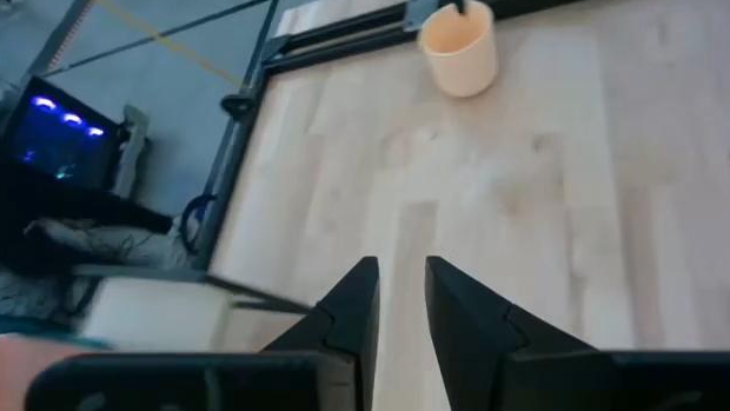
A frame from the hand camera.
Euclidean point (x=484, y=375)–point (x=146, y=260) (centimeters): 225.6
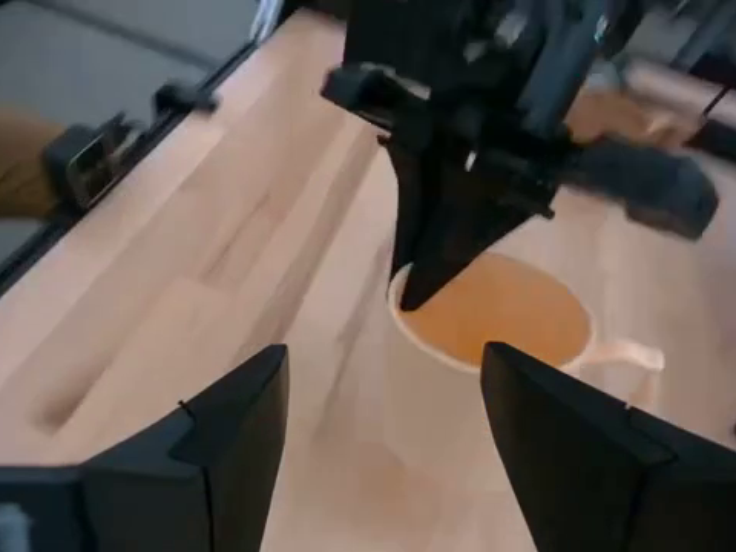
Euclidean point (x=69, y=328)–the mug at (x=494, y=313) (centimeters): 26.6
